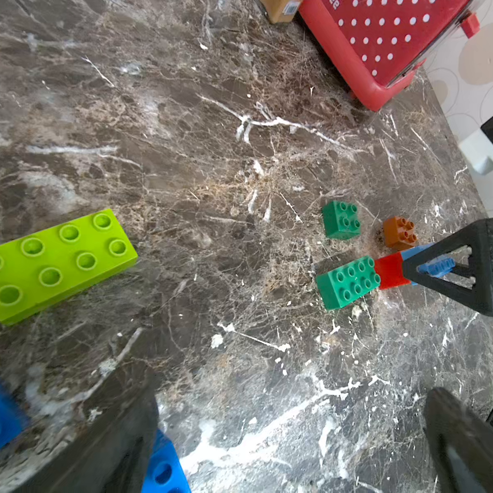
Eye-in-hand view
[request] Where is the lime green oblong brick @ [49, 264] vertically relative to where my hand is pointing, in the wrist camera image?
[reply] up by 1.8 centimeters
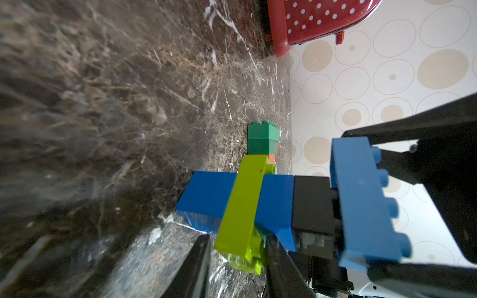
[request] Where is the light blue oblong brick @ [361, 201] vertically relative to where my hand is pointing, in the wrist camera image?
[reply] up by 3.1 centimeters
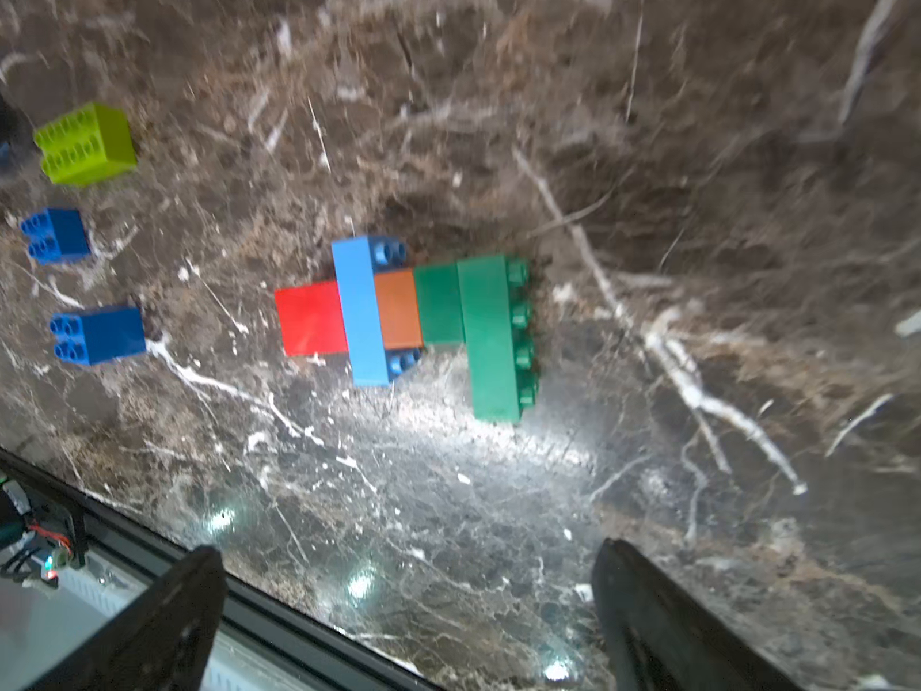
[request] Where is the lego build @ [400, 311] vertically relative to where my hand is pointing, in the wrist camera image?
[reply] up by 2.3 centimeters
